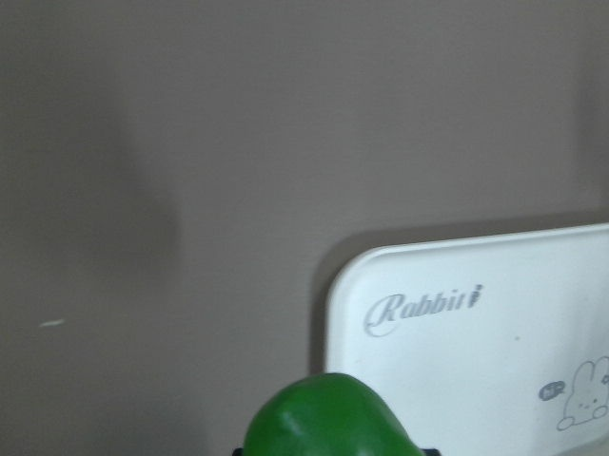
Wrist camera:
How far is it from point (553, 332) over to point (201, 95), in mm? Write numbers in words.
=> three hundred nine millimetres
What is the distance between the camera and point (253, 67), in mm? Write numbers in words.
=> two hundred twenty-one millimetres
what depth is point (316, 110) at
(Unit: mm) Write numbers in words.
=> two hundred thirty-seven millimetres
